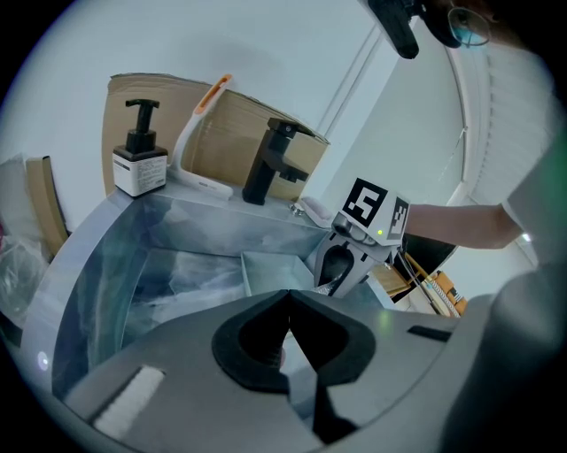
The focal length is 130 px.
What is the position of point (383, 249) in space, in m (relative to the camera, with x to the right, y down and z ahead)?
(0.128, 0.029, 0.149)

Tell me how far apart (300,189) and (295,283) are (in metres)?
0.268

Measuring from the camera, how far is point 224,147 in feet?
0.886

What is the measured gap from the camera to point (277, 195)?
15.02 inches

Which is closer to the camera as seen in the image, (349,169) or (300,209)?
(300,209)

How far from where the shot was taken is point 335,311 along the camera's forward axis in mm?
69

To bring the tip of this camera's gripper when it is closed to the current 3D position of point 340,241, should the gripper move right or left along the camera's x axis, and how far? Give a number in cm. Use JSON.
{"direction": "right", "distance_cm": 8.4}

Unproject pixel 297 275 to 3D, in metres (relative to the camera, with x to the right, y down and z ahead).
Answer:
(0.034, 0.129, 0.337)

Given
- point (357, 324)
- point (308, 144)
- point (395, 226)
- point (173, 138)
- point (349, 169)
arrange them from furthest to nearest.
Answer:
point (349, 169) > point (308, 144) > point (173, 138) > point (395, 226) > point (357, 324)

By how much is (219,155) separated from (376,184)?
0.322 meters

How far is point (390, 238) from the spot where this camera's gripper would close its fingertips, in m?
0.124

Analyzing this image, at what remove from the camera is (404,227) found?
145mm

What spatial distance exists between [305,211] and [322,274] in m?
0.198

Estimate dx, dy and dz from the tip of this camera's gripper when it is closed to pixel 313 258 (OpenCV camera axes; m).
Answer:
(0.075, 0.040, 0.266)

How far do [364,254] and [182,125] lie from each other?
43.2 cm

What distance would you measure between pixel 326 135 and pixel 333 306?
41.8cm

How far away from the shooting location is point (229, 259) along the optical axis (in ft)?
0.984

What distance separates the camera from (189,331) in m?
0.047

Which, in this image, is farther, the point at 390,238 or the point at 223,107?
the point at 223,107

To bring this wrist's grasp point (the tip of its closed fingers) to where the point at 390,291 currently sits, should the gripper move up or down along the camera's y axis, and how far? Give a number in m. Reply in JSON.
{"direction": "down", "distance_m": 0.261}

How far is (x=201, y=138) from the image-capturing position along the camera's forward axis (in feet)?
0.795

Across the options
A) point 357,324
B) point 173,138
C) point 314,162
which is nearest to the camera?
point 357,324

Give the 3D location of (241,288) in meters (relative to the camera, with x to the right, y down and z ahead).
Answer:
(-0.089, 0.130, 0.256)

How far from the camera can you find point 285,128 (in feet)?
0.654

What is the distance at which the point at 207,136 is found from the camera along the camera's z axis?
0.803 ft

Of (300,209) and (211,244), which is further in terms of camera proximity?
(300,209)

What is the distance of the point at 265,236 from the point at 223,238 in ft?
0.294
